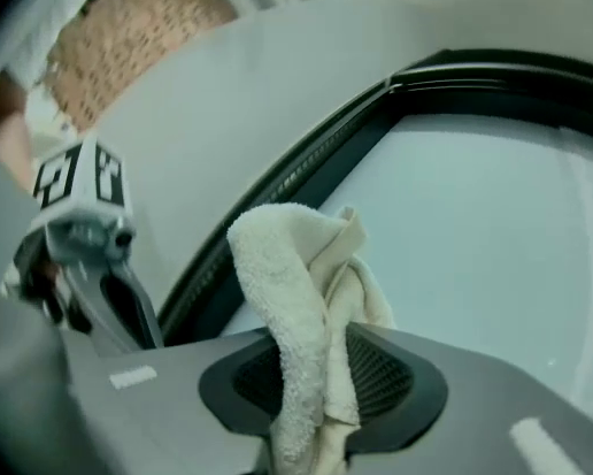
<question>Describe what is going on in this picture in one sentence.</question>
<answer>A gripper with dark ridged pads holds a bunched, pale cloth above a light surface with a black raised edge, while another device with black-and-white square markers is at the left.</answer>
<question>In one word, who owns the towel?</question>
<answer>Unknown; the photo can't show that.</answer>
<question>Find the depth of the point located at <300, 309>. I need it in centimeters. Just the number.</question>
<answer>8.4</answer>
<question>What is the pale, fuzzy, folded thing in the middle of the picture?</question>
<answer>It is a cloth that looks like a small towel.</answer>
